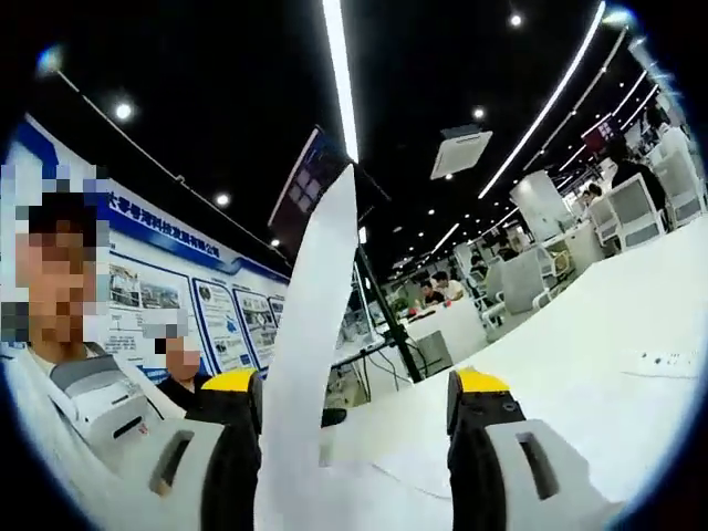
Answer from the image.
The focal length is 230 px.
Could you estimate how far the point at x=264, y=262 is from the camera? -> I'd say 419.1 centimeters.
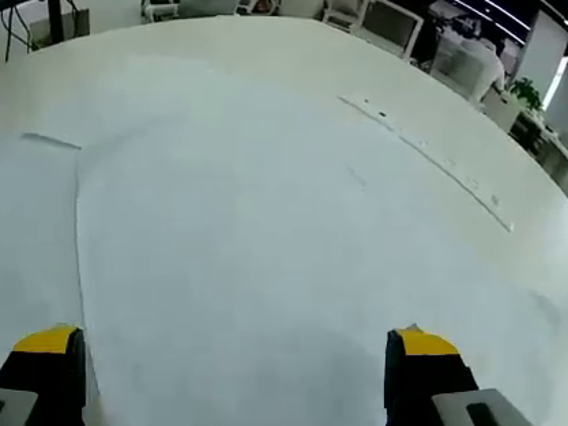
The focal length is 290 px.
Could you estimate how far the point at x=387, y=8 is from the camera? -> I'd say 152.6 centimeters.
